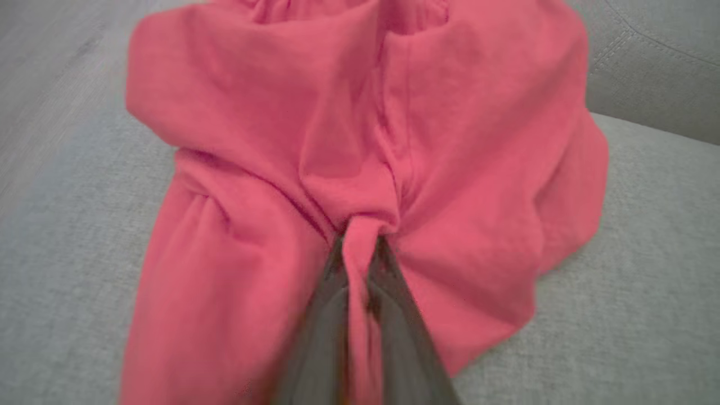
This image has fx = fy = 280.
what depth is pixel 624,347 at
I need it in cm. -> 8.7 centimetres.
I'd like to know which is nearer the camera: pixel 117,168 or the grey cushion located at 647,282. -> The nearer one is the grey cushion located at 647,282.
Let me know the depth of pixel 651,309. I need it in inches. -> Around 3.6 inches.
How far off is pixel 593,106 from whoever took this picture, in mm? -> That's 284 millimetres.
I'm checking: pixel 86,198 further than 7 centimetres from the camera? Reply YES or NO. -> YES
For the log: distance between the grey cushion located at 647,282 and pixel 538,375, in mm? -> My estimate is 58 millimetres.
